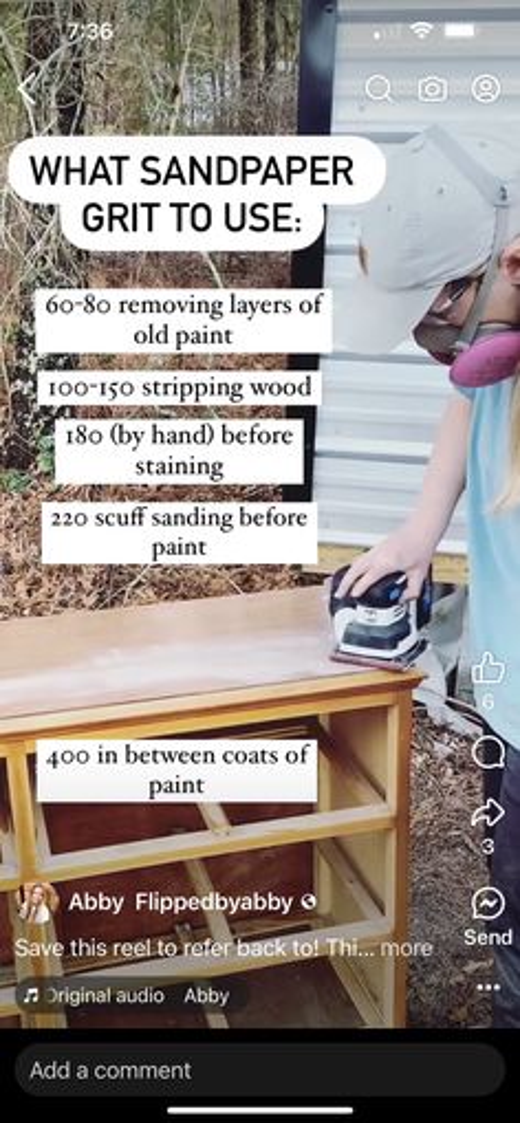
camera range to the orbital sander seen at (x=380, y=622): 2.61 m
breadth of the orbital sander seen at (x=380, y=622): 0.12 m
